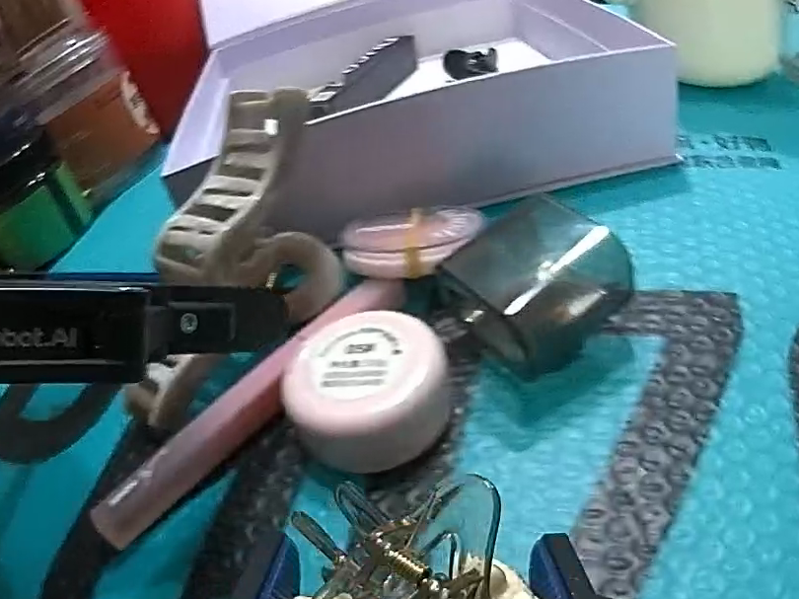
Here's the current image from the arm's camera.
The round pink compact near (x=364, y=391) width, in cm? About 4.6 centimetres.
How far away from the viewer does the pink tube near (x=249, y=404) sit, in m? Maybe 0.186 metres.
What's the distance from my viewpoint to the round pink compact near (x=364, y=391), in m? Roughly 0.165 metres from the viewpoint.
